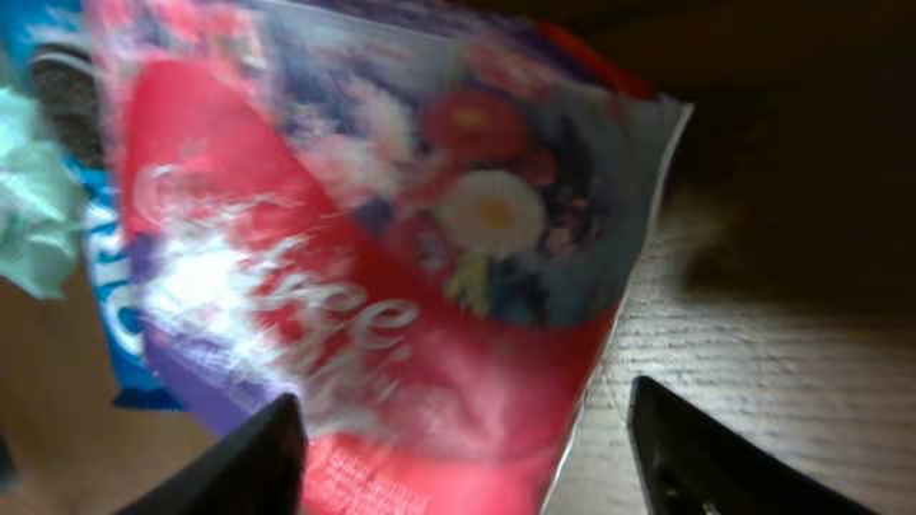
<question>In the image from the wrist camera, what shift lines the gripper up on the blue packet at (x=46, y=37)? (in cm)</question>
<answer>left 13.9; up 7.3</answer>
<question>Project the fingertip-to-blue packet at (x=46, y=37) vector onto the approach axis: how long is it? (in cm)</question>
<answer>10.0</answer>
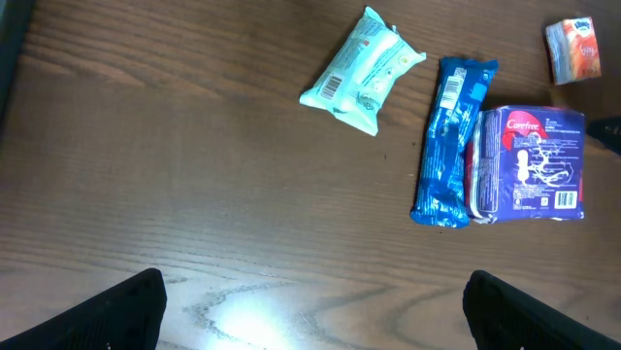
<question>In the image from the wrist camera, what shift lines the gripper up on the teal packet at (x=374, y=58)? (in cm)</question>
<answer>right 6.1; up 3.9</answer>
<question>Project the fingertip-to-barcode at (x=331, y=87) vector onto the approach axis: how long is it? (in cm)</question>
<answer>24.5</answer>
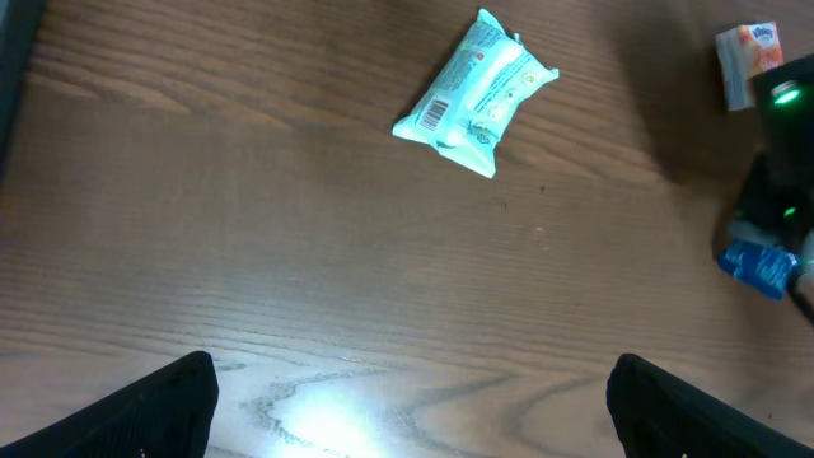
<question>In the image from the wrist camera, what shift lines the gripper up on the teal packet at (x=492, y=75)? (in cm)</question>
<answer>right 6.3; up 3.9</answer>
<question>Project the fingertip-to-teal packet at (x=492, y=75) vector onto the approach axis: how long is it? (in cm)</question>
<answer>26.6</answer>
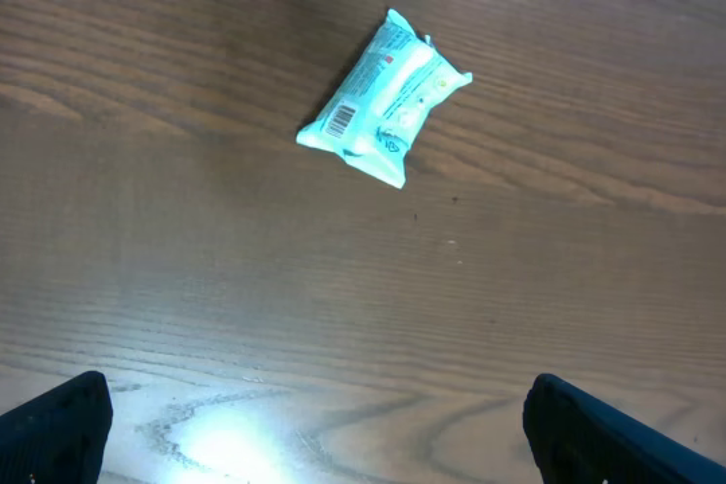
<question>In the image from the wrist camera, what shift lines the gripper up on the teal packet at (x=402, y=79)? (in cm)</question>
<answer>right 6.4; up 3.9</answer>
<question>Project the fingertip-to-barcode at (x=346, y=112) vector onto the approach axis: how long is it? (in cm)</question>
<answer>24.7</answer>
